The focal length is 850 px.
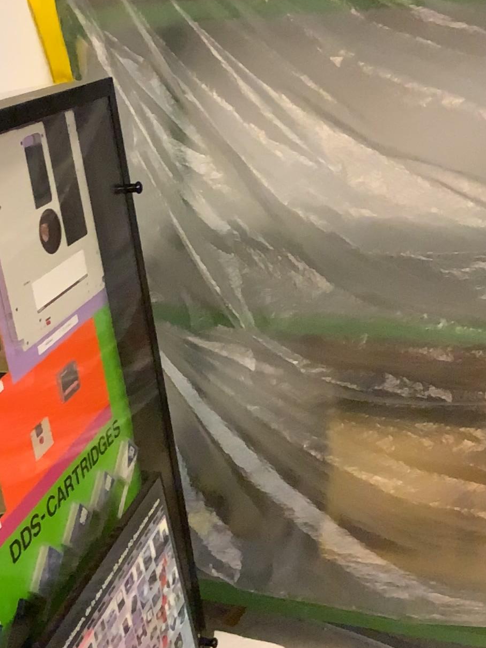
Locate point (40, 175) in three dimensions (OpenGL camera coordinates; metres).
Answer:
(-0.34, 0.25, -1.42)

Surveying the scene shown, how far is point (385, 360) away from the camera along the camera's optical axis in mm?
1781

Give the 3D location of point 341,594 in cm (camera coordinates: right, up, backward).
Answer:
(23, -64, -209)

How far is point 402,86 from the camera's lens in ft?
4.95

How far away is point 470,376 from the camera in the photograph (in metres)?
1.74

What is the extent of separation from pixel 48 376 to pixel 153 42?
2.31ft

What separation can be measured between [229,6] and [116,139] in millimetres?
339

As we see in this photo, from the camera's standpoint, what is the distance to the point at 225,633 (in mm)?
2162

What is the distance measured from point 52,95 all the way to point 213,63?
1.40 ft

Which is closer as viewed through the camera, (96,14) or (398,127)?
(398,127)

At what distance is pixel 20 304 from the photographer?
4.49ft

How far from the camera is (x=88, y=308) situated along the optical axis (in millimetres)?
1612

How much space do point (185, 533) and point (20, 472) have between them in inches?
22.4

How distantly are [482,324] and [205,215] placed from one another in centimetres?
61

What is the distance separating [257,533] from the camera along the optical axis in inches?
83.1

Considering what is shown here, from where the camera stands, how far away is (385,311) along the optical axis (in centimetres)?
180

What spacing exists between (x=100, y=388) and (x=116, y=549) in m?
0.34

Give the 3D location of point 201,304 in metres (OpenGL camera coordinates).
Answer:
(-0.09, 0.04, -1.91)

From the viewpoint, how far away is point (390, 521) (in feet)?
6.18
